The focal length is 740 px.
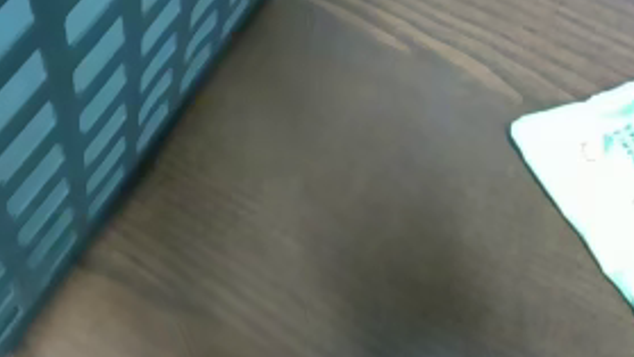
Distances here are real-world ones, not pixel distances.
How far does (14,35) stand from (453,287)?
238mm

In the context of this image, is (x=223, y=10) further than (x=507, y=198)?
No

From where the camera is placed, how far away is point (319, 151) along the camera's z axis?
37.3 cm

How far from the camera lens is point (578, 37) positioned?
0.430 m

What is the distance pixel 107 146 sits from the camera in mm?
266

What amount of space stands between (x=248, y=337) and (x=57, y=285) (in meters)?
0.090

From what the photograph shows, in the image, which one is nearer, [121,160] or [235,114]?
[121,160]

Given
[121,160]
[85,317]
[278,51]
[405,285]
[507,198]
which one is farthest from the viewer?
[278,51]

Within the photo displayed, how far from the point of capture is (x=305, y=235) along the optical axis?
0.349 meters

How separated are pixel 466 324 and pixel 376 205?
6.7 centimetres

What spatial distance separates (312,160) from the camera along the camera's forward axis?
370mm

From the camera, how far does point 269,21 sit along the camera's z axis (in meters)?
0.410

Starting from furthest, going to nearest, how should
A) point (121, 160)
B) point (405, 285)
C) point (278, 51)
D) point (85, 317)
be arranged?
point (278, 51), point (405, 285), point (85, 317), point (121, 160)

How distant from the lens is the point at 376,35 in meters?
0.414

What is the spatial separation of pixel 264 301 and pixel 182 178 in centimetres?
7.3

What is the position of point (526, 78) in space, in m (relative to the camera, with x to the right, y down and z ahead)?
(0.104, -0.051, 0.412)

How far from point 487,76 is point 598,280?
0.385 ft

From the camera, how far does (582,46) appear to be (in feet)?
1.401

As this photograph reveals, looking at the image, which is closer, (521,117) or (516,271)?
(516,271)

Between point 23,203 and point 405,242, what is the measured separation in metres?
0.190

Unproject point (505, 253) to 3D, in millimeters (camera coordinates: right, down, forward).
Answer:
(83, 35, 359)

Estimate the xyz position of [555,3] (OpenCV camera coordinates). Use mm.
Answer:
(126, -94, 441)

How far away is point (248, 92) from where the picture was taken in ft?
1.264
